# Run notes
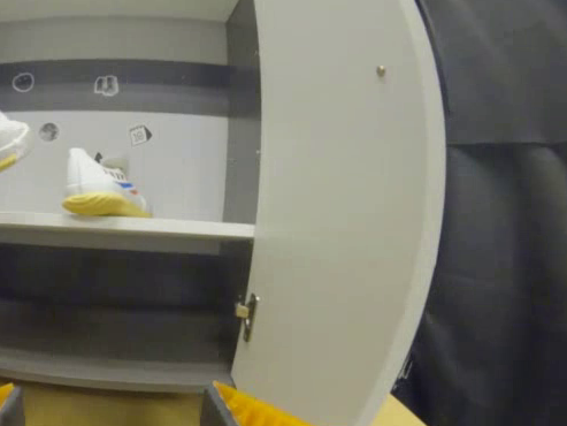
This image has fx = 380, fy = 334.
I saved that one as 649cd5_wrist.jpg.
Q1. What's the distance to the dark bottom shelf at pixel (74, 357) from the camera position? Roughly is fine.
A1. ~37 cm

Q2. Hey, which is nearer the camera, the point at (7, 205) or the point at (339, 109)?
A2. The point at (339, 109)

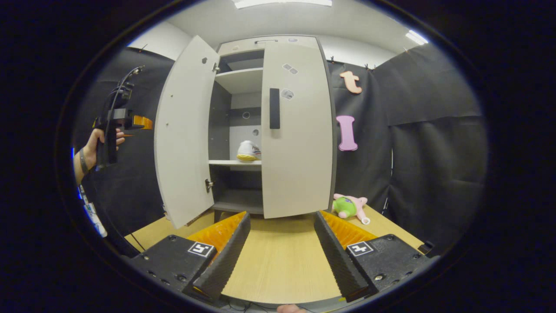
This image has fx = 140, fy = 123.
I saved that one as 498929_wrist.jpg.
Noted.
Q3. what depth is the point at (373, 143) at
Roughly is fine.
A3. ~93 cm

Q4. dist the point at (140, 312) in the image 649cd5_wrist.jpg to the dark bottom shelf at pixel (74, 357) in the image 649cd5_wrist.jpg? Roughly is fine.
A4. ~20 cm

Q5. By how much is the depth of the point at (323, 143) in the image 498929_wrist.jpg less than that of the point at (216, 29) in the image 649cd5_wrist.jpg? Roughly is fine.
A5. 19 cm

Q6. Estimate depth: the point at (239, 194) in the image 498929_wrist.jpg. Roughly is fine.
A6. ~66 cm

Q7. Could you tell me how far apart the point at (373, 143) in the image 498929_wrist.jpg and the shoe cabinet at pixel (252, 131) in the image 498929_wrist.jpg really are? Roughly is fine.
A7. ~94 cm

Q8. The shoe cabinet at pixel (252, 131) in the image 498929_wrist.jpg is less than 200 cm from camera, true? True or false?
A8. True

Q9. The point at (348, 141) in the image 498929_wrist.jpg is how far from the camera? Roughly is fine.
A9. ~95 cm

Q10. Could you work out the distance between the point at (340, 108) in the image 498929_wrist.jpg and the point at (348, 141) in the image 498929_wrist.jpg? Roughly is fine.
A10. ~31 cm

